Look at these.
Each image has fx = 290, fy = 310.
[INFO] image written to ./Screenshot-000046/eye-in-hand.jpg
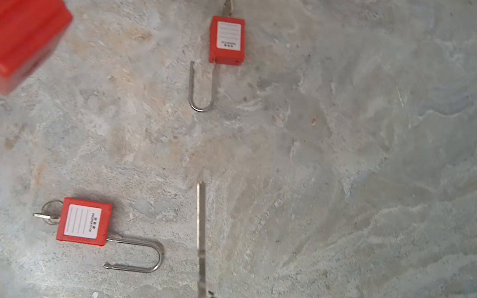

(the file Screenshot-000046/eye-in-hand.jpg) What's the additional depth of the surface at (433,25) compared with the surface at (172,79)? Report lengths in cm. 12.3 centimetres.
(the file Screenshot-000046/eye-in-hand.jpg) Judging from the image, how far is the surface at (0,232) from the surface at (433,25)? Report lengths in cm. 58.8 centimetres.
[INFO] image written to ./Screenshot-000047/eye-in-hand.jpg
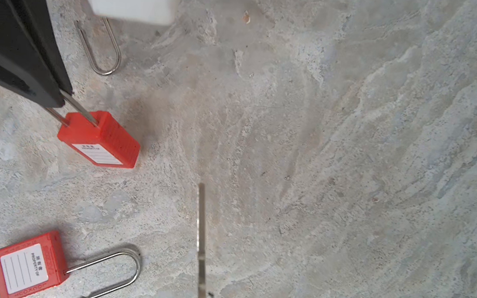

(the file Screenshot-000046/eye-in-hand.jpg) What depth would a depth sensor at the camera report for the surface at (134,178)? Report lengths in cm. 29.8 centimetres.
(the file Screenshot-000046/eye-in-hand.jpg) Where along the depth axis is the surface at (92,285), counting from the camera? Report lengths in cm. 26.9 centimetres.
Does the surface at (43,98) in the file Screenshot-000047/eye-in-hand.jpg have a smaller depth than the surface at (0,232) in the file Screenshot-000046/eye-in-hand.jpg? Yes.
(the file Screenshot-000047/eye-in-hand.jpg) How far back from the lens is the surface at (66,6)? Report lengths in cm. 25.0 centimetres.
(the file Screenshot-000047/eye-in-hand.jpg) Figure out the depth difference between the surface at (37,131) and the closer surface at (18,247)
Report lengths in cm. 3.2 centimetres.
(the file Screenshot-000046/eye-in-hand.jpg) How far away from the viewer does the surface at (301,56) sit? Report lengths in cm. 38.3 centimetres.
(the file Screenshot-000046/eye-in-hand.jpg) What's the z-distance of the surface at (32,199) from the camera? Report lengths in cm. 26.5 centimetres.
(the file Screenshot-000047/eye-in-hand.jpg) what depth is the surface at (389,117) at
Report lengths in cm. 30.8 centimetres.
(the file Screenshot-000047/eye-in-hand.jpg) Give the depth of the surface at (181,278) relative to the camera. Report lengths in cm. 24.1 centimetres.
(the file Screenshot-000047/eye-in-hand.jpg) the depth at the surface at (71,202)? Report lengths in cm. 22.9 centimetres.
